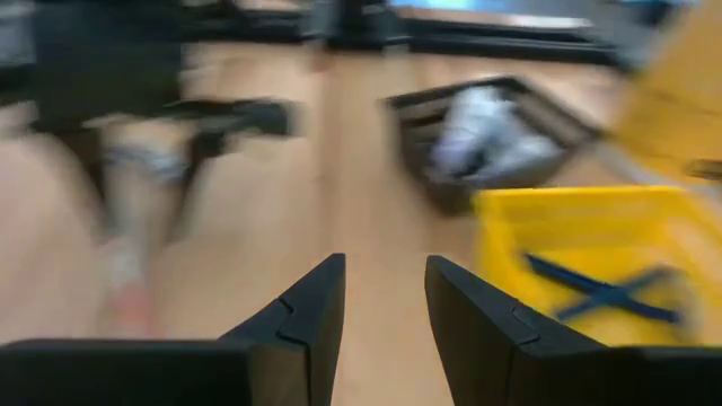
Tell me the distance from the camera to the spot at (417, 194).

roughly 30.7 cm

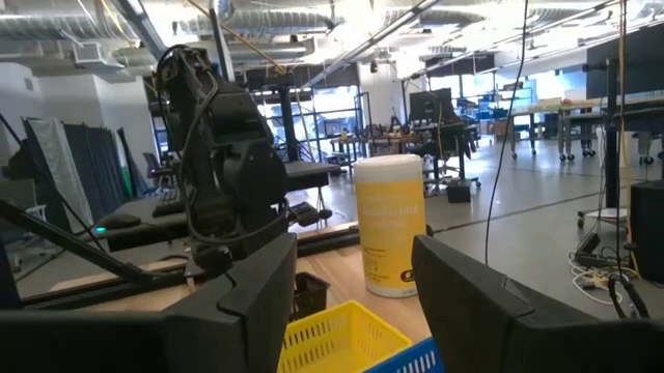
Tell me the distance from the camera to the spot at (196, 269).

roughly 68.3 cm

